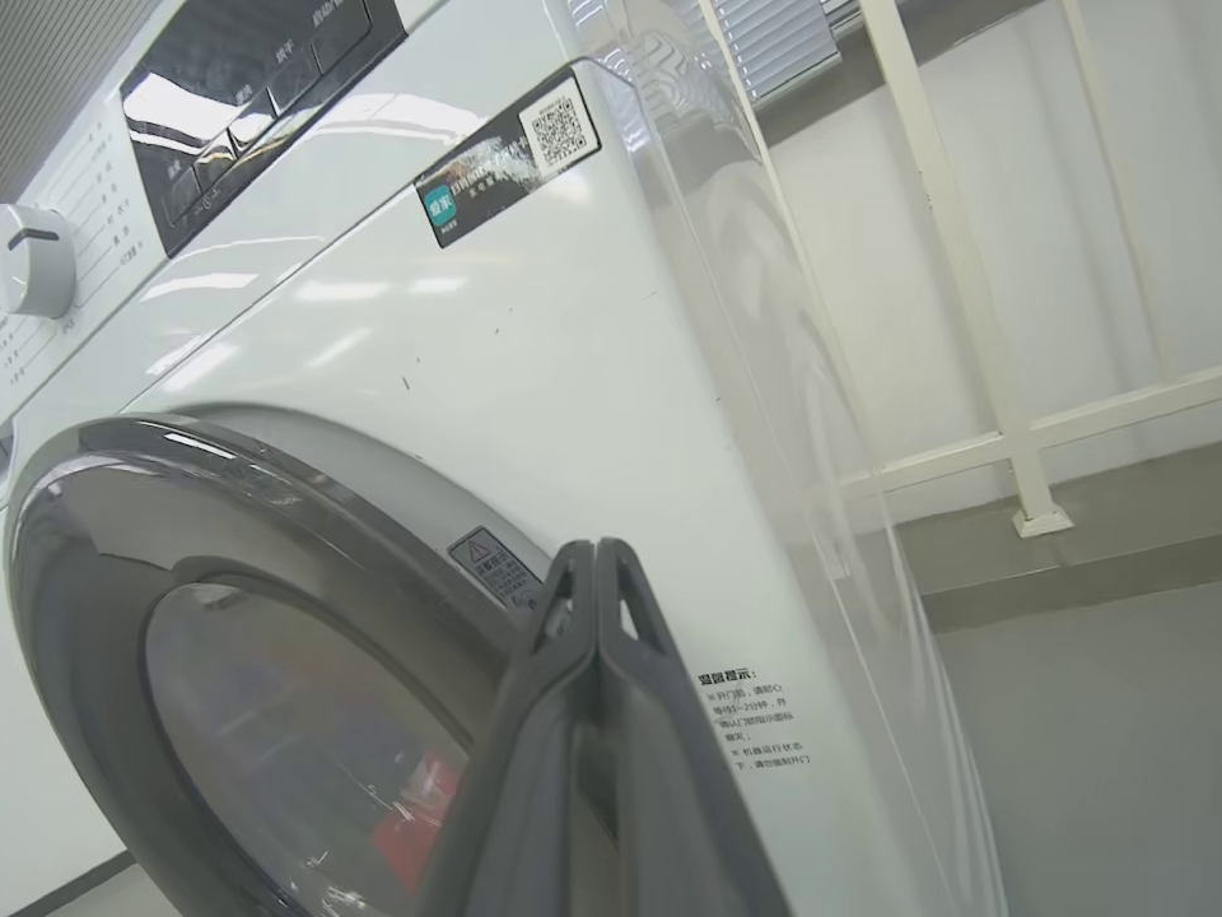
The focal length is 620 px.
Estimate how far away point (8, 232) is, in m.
0.289
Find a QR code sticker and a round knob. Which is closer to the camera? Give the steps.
QR code sticker: pixel (563, 142), depth ≈ 17.8 cm
Round knob: pixel (26, 231), depth ≈ 28.6 cm
Compare the depths: 17.8 < 28.6
Closer: QR code sticker
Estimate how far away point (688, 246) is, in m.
0.194
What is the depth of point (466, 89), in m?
0.186
